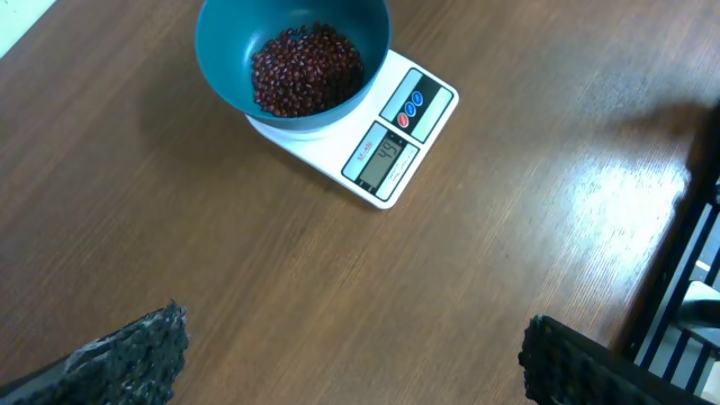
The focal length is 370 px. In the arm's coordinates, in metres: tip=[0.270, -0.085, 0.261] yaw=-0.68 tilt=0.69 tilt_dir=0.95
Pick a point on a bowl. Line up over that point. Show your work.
Bowl: at (225, 56)
Where the gripper would land: (373, 301)
Gap right in the picture ≈ -0.138 m
Gap up in the picture ≈ 0.224 m
Picture right, in the arm's axes = (cos(yaw), sin(yaw)) = (cos(-0.68), sin(-0.68)) = (0.778, -0.629)
Picture up, in the arm's axes = (-sin(yaw), cos(yaw)) = (0.629, 0.778)
Move = gap right × picture right + gap up × picture up = -0.138 × (0.778, -0.629) + 0.224 × (0.629, 0.778) = (0.034, 0.261) m
Goal = tip + move = (0.270, -0.085) + (0.034, 0.261) = (0.304, 0.176) m
Length of the move = √(0.034² + 0.261²) = 0.263 m
Lined up before the move (within 0.02 m)? 0.263 ≥ 0.02, so no
